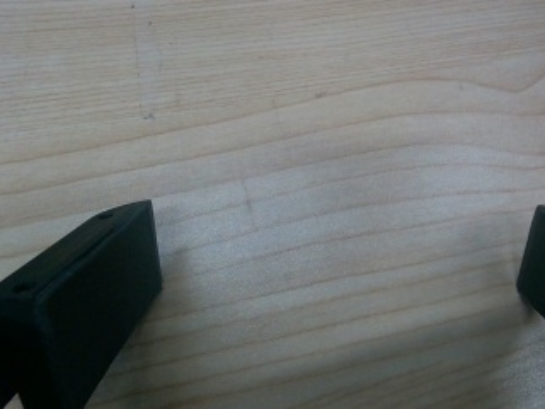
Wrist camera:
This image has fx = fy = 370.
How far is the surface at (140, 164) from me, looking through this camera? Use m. About 0.118m
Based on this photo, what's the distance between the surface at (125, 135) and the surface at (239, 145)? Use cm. About 3.7cm
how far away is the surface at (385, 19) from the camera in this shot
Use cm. About 13.6cm
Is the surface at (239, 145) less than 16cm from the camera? Yep
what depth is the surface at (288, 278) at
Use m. About 0.100m
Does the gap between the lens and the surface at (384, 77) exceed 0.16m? Nope
